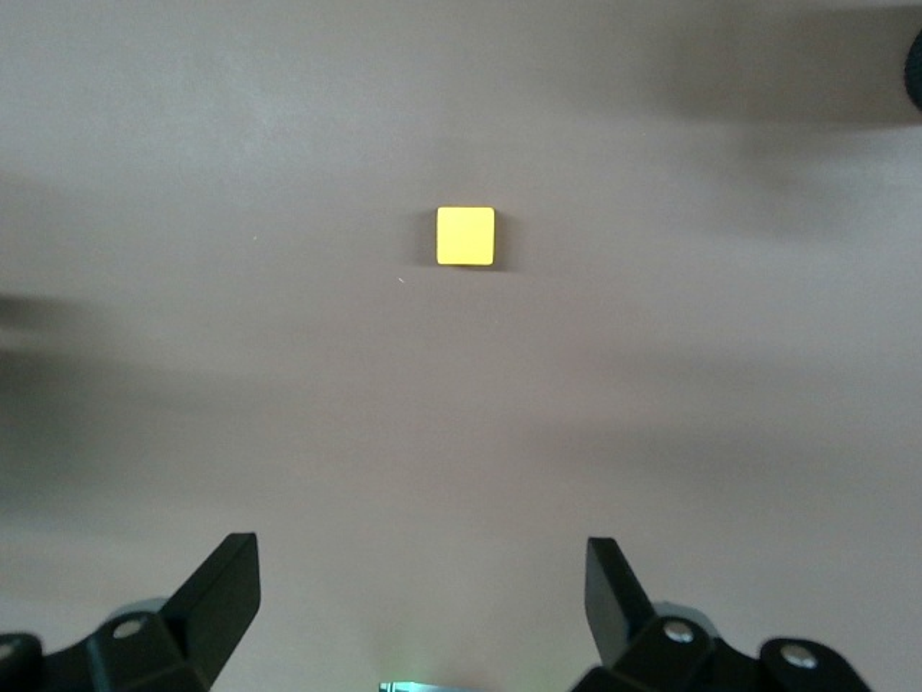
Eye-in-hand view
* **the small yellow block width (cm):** 4.9
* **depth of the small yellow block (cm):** 48.7
